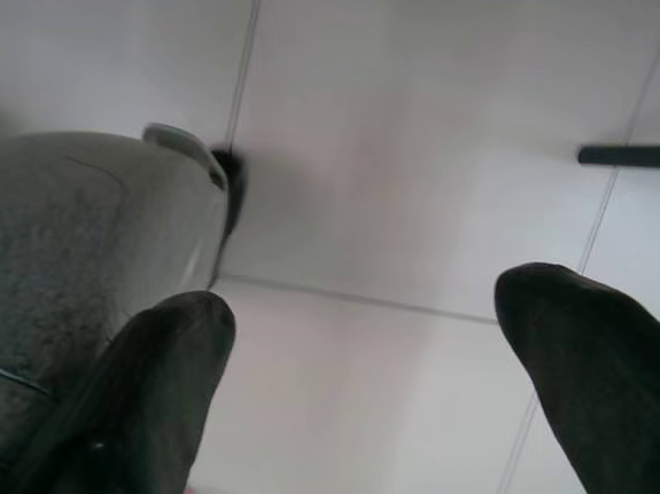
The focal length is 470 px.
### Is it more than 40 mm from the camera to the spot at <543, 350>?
Yes.

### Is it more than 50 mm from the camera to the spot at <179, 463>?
Yes.

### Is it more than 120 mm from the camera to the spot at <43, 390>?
No.

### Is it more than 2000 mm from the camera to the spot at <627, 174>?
No.

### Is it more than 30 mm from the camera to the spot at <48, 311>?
Yes.

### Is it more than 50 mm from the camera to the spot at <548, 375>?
Yes.

